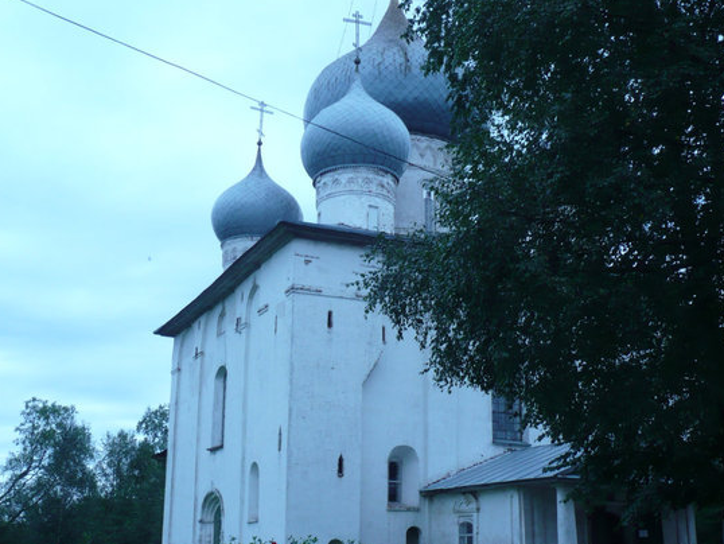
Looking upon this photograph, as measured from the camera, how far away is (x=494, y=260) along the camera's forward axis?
28.9 feet

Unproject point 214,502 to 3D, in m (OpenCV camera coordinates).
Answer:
(-3.99, 6.24, 24.39)

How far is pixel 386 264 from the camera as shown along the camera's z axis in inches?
435

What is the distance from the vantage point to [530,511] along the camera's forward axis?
1743 centimetres

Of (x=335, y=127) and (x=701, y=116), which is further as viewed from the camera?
(x=335, y=127)

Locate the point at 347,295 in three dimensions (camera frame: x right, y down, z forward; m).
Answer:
(-0.31, 0.52, 19.96)

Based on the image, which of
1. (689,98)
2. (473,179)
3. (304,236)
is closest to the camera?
(689,98)

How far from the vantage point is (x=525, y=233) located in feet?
29.3

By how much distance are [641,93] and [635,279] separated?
169 centimetres

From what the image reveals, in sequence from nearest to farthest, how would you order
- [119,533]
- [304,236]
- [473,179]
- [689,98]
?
[689,98] < [473,179] < [304,236] < [119,533]

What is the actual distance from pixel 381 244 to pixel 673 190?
15.4ft

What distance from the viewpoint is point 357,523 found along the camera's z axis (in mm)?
18631

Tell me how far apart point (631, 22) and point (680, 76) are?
0.91 m

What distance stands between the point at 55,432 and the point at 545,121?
45.0m

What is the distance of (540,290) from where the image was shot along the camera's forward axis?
8417 mm

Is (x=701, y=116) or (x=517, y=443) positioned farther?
(x=517, y=443)

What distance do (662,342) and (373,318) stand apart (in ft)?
37.5

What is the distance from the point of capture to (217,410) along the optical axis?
25124mm

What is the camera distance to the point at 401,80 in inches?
1027

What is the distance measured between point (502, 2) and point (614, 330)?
3.29m

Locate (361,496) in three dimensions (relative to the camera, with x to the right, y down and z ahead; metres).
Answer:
(-0.01, 4.75, 19.14)

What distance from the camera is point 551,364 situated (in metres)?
8.83

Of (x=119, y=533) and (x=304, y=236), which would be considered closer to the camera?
(x=304, y=236)
